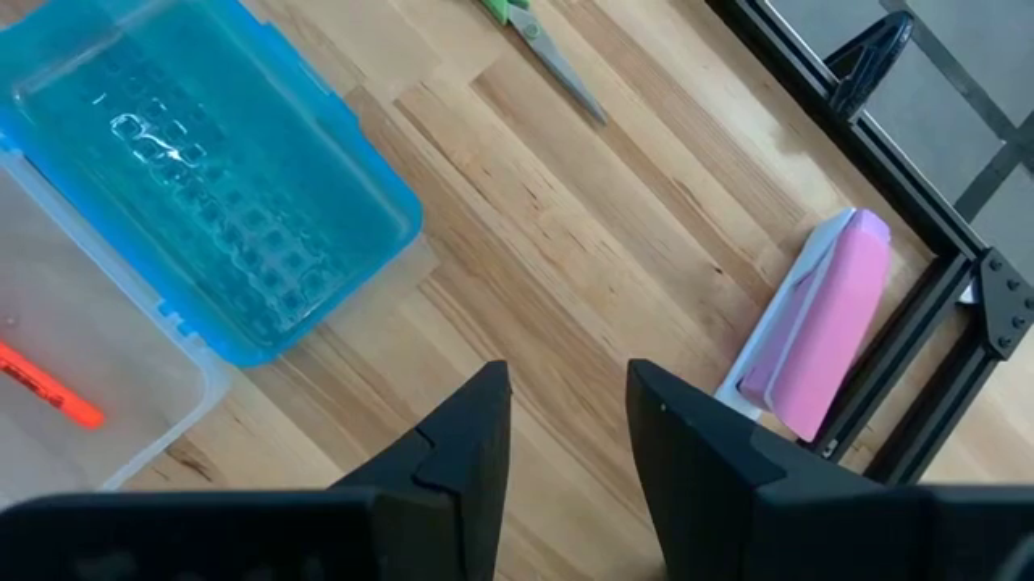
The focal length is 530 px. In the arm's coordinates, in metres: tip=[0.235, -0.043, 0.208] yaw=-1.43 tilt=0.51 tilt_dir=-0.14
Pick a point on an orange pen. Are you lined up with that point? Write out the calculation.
Orange pen: pixel (29, 376)
Spot straight below the gripper: (490, 367)
Gap right in the image ≈ -0.245 m
Gap up in the image ≈ -0.006 m
Image right, in the arm's axes = (cos(yaw), sin(yaw)) = (cos(-1.43), sin(-1.43)) = (0.140, -0.990)
Image up, in the arm's axes = (-sin(yaw), cos(yaw)) = (0.990, 0.140)
Move = gap right × image right + gap up × image up = -0.245 × (0.140, -0.990) + (-0.006) × (0.990, 0.140) = (-0.040, 0.242) m
Target = tip + move = (0.235, -0.043) + (-0.040, 0.242) = (0.195, 0.199) m
Distance to move = √((-0.040)² + 0.242²) = 0.245 m
Lined up (within 0.02 m)? 0.245 ≥ 0.02, so no
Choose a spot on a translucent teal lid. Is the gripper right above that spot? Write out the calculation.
Translucent teal lid: pixel (173, 118)
Spot straight below the gripper: (490, 367)
Gap right in the image ≈ -0.192 m
Gap up in the image ≈ 0.145 m
Image right, in the arm's axes = (cos(yaw), sin(yaw)) = (cos(-1.43), sin(-1.43)) = (0.140, -0.990)
Image up, in the arm's axes = (-sin(yaw), cos(yaw)) = (0.990, 0.140)
Move = gap right × image right + gap up × image up = -0.192 × (0.140, -0.990) + 0.145 × (0.990, 0.140) = (0.117, 0.210) m
Target = tip + move = (0.235, -0.043) + (0.117, 0.210) = (0.352, 0.167) m
Distance to move = √(0.117² + 0.210²) = 0.240 m
Lined up (within 0.02 m)? 0.240 ≥ 0.02, so no
